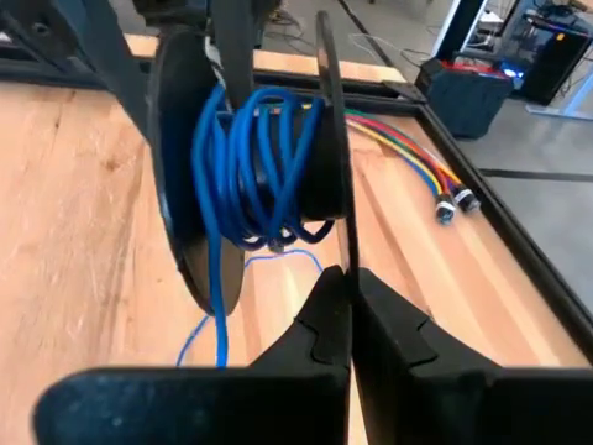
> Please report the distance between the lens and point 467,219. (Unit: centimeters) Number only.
48
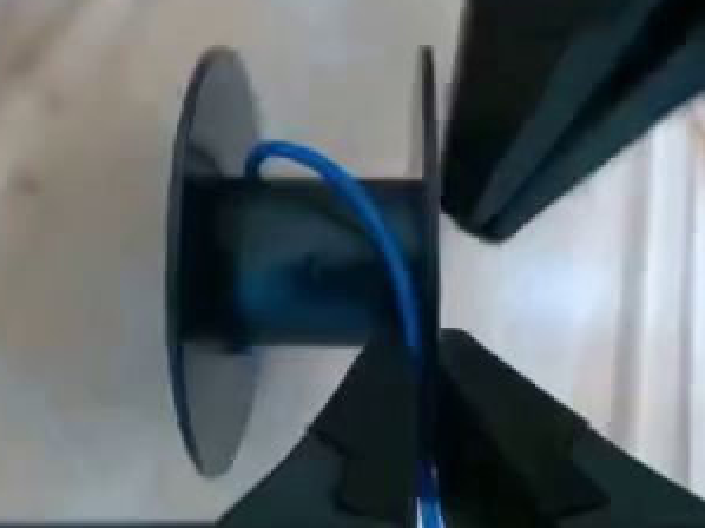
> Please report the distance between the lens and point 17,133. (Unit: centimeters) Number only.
12
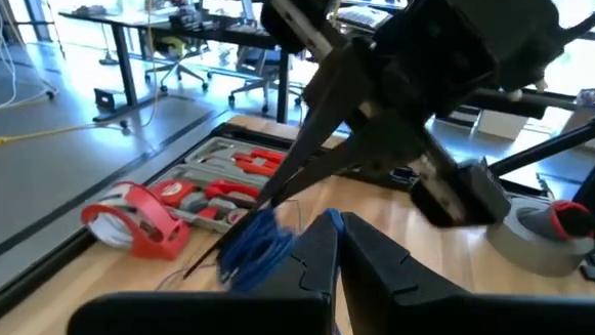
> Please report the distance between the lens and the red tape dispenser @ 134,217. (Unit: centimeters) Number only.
44
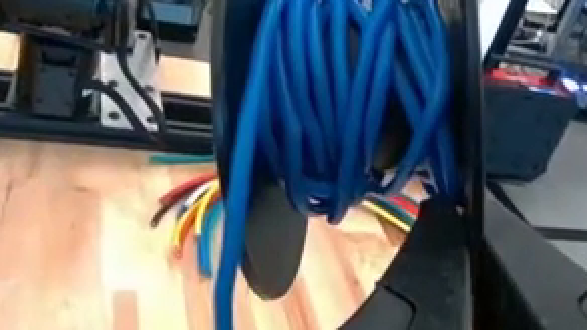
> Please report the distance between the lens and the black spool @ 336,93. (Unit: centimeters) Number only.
11
